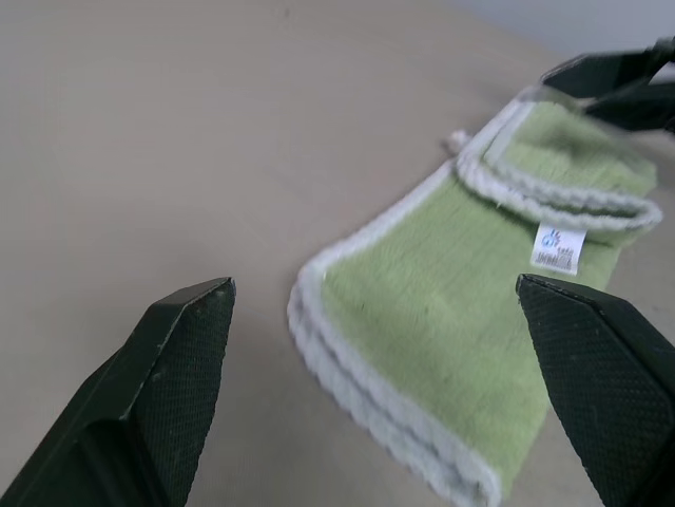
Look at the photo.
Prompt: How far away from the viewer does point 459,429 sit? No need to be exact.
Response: about 0.15 m

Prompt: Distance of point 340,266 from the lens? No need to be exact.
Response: about 0.20 m

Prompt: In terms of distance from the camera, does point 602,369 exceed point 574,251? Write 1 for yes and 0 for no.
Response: 0

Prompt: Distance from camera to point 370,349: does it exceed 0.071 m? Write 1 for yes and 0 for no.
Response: 1

